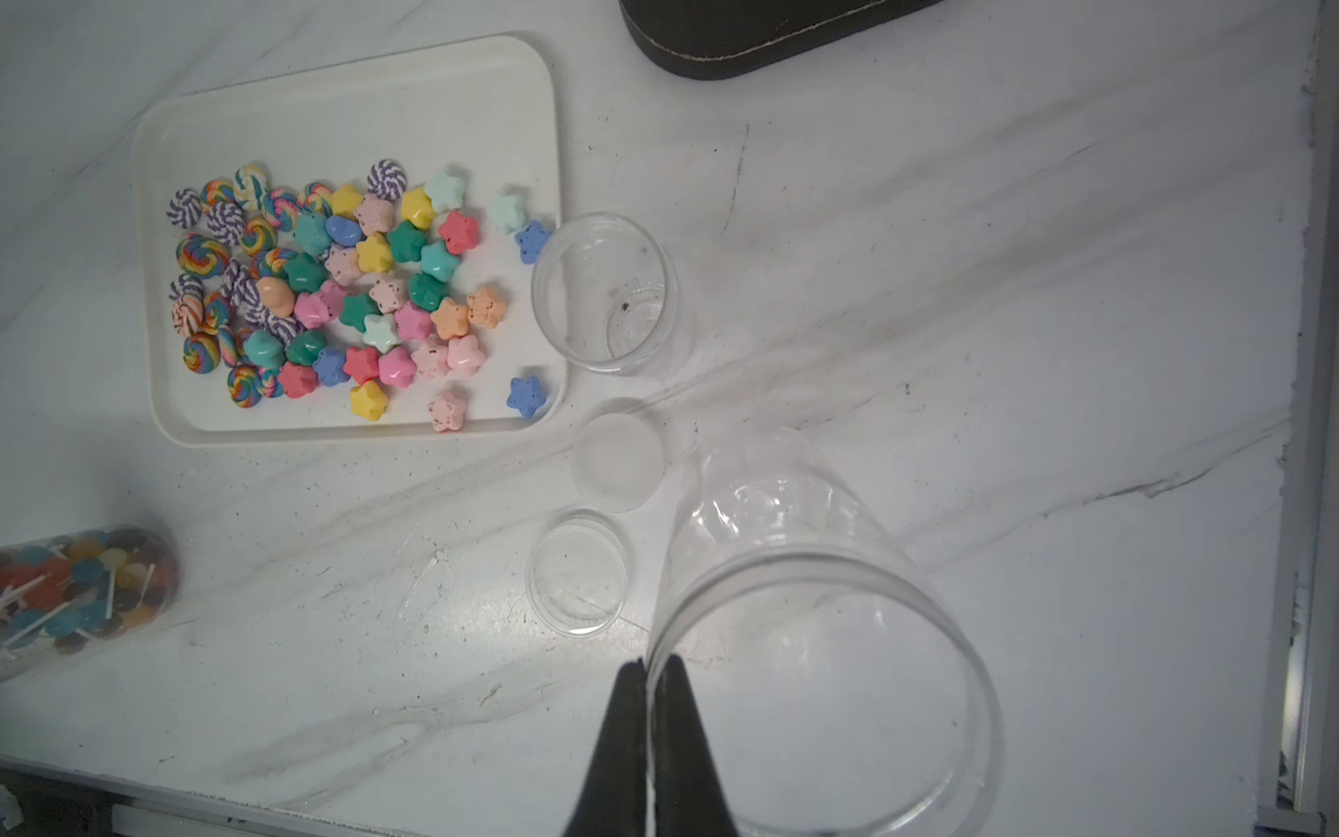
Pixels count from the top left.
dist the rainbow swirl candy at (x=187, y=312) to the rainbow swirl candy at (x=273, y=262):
7 cm
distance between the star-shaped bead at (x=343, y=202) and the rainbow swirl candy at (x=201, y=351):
15 cm
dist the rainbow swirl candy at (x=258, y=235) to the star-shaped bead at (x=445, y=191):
14 cm
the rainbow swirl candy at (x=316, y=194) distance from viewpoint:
31 cm
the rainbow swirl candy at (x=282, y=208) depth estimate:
31 cm
